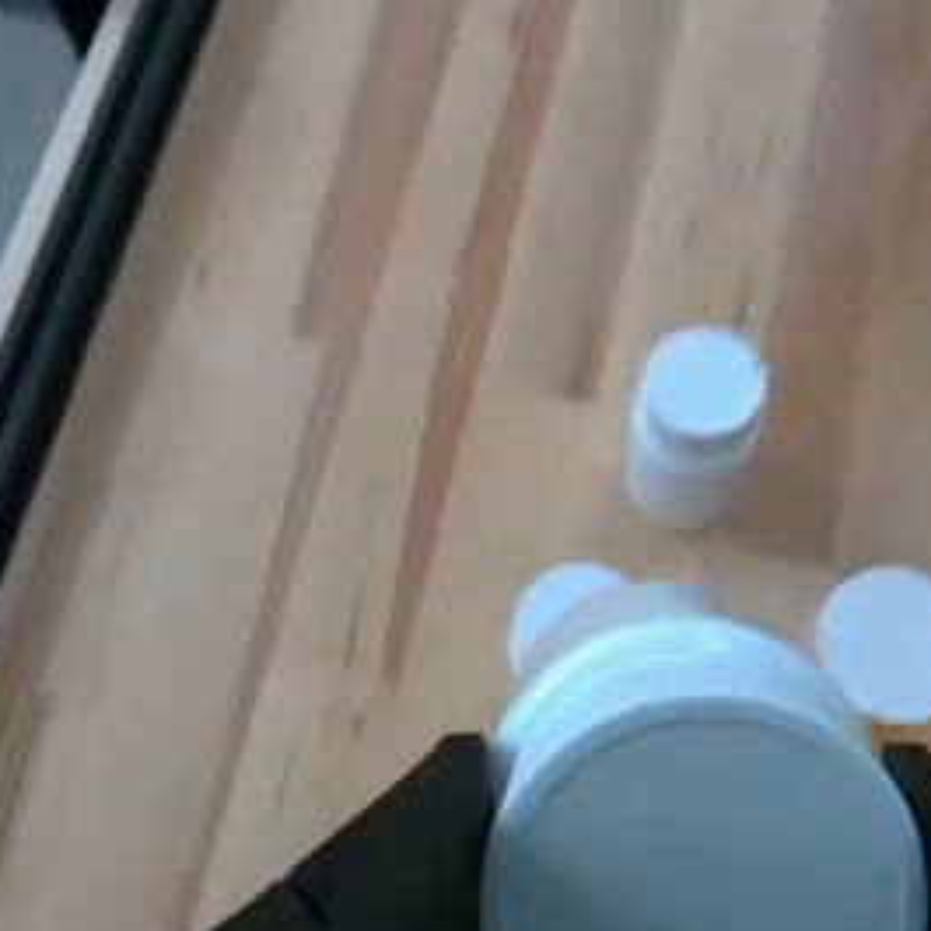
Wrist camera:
- how wide the white bottle at (705,383) is?
- ~37 mm
- What's the depth of the white bottle at (705,383) in this frame?
- ~330 mm
